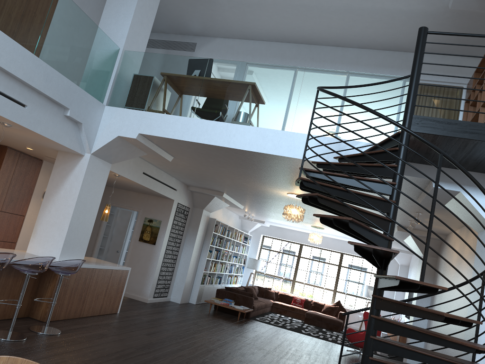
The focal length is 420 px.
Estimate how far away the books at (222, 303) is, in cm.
1085.2
